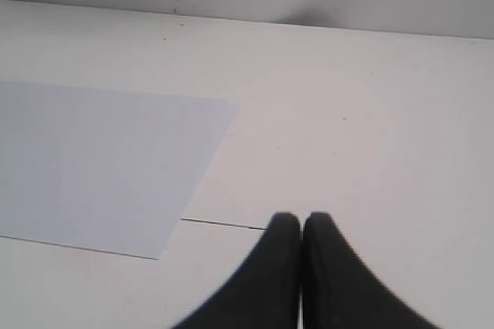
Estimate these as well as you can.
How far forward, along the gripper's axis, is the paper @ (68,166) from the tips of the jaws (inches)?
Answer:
11.4in
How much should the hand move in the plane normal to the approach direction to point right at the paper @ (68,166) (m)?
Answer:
Left 0.183m and down 0.102m
